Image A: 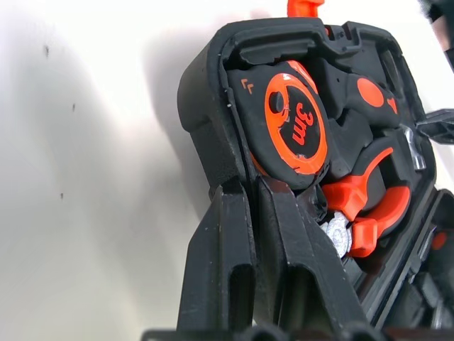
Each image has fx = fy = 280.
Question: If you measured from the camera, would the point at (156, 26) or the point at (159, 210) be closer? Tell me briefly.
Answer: That's the point at (159, 210).

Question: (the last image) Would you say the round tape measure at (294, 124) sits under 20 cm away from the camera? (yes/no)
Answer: Yes.

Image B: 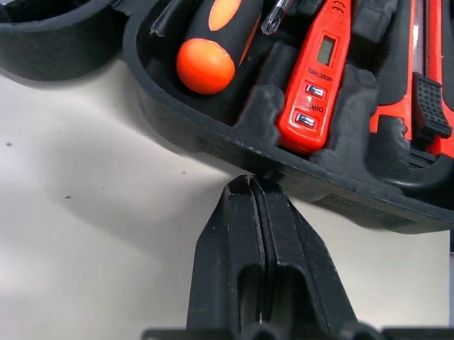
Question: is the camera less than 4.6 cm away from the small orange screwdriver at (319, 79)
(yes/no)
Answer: No.

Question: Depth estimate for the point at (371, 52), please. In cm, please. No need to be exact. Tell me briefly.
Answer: Looks like 12 cm.

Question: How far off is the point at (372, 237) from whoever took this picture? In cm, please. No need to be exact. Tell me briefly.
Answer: 11 cm or so.

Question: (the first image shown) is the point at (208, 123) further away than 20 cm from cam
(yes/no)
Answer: No.

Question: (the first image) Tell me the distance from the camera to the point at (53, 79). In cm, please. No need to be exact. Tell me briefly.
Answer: I'd say 10 cm.

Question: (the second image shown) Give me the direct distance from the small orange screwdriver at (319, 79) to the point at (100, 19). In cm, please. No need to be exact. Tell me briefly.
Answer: Somewhere around 8 cm.

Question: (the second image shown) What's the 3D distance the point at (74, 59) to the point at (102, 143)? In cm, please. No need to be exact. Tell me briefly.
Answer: About 3 cm, straight-line.

